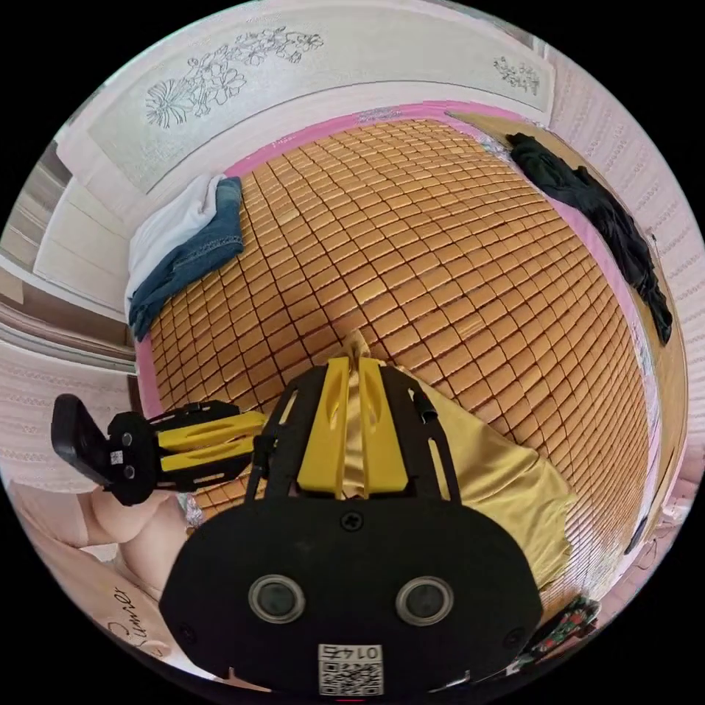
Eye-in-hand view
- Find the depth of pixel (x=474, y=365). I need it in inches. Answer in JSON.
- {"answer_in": 8.8}
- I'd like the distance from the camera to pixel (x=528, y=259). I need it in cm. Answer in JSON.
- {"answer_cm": 24.2}
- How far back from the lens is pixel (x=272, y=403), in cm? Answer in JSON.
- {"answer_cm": 24.3}
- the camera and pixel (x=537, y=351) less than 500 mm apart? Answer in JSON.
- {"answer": true}
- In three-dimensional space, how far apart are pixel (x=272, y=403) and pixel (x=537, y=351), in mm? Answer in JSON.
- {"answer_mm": 357}
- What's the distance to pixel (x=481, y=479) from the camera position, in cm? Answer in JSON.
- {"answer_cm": 19.0}
